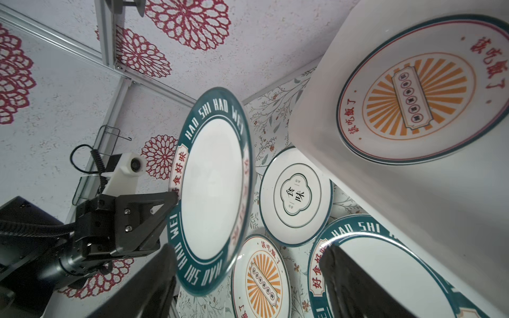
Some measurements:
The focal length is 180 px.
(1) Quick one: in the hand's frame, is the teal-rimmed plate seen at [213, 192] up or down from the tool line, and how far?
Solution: The gripper should go 3.6 cm down.
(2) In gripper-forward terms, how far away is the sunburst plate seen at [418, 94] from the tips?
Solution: The sunburst plate seen at [418, 94]: 17.8 cm.
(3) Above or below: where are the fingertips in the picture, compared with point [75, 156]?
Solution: The fingertips appear below point [75, 156] in the picture.
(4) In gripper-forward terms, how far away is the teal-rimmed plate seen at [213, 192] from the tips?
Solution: The teal-rimmed plate seen at [213, 192]: 9.9 cm.
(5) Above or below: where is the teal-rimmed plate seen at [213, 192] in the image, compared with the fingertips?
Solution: The teal-rimmed plate seen at [213, 192] appears above the fingertips in the image.
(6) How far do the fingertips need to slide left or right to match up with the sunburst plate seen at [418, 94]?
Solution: Should be 21.3 cm to the right.
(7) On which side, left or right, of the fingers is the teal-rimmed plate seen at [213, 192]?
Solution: Looks like left.
